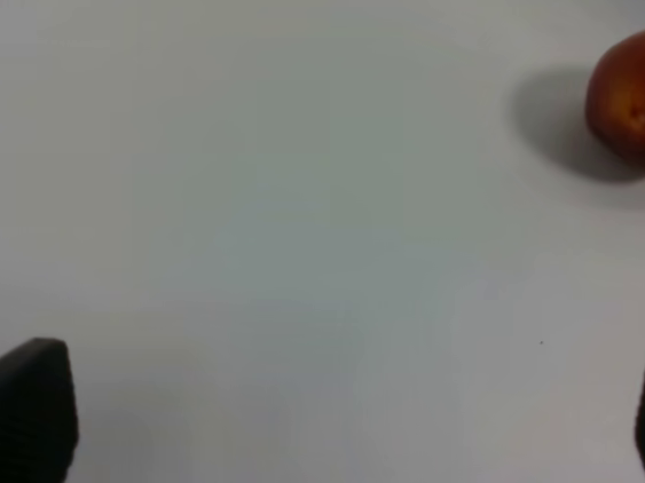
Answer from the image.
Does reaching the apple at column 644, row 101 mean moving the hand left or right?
Right.
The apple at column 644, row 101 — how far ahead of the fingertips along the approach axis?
24.3 centimetres.
